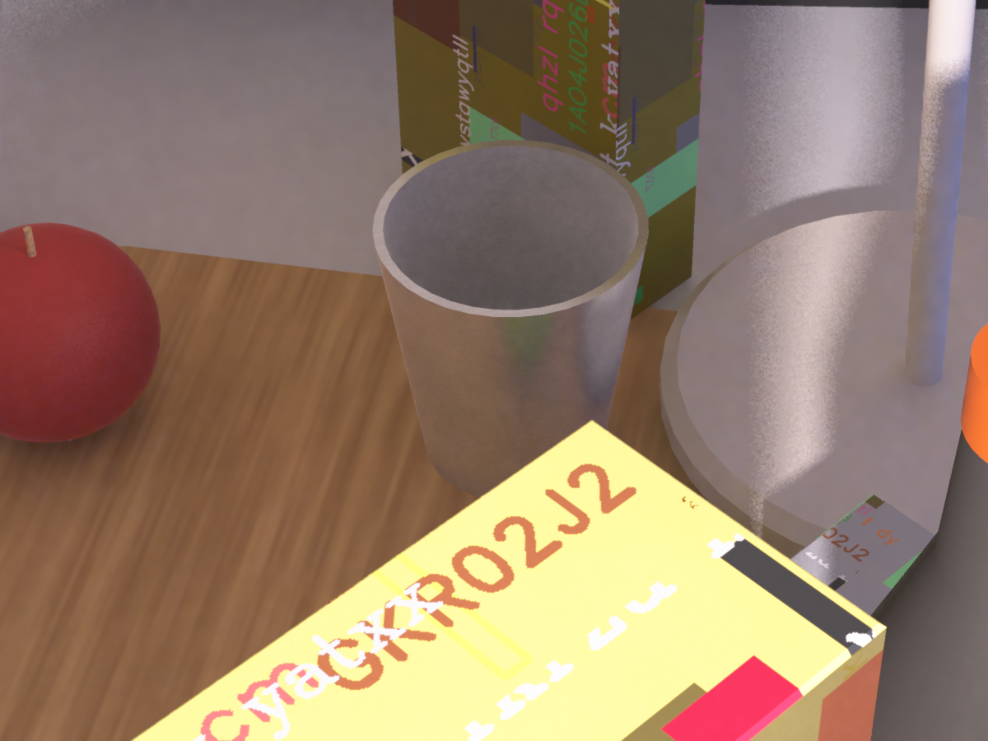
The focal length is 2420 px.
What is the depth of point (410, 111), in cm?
82.2
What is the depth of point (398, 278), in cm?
69.0
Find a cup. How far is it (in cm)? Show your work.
Location: (509, 258)
Opposite edges: (398, 339), (638, 279)
Apparent size = √((638 - 398)² + (339 - 279)²) = 247 px
Actual size ≈ 7.4 cm
Distance from the camera = focal length · actual size / apparent size = 2420 · 7.4 / 247 = 72.5 cm
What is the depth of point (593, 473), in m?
0.338
